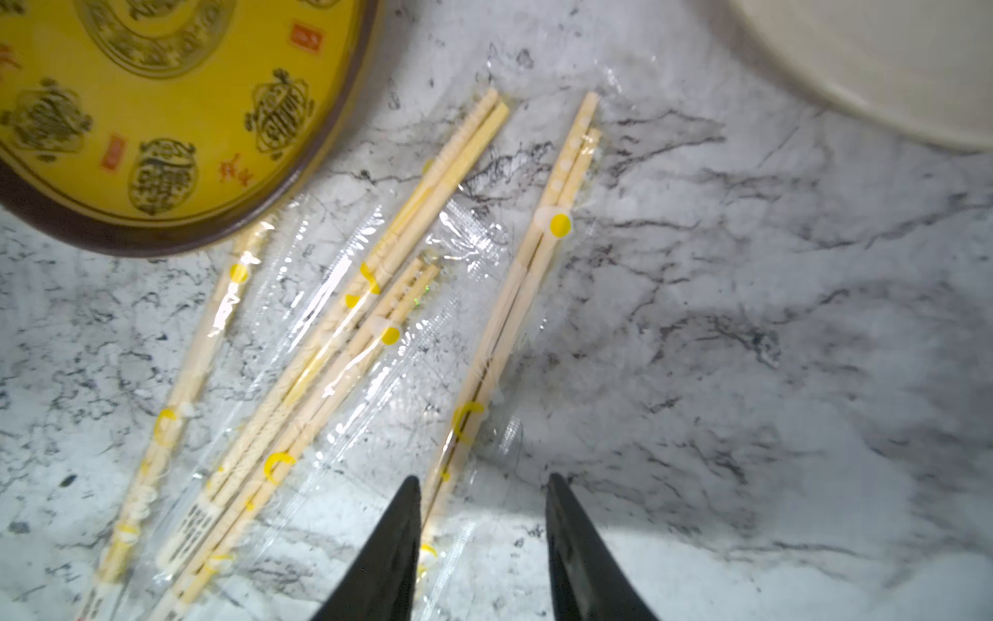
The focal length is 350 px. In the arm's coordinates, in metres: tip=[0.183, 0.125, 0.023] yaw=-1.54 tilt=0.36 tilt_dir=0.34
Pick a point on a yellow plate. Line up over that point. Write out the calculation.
Yellow plate: pixel (174, 106)
Spot straight below the gripper: (492, 460)
Error right in the image: about -0.099 m
Error up in the image: about 0.104 m
Image right, in the arm's axes = (cos(yaw), sin(yaw)) = (cos(-1.54), sin(-1.54)) = (0.031, -1.000)
Image up, in the arm's axes = (-sin(yaw), cos(yaw)) = (1.000, 0.031)
Move = error right * image right + error up * image up = -0.099 * (0.031, -1.000) + 0.104 * (1.000, 0.031) = (0.101, 0.102) m
New position = tip + move = (0.183, 0.125) + (0.101, 0.102) = (0.284, 0.227) m
Length of the move = sqrt(0.101^2 + 0.102^2) = 0.144 m
Lined up already (within 0.02 m)? 0.144 >= 0.02, so no
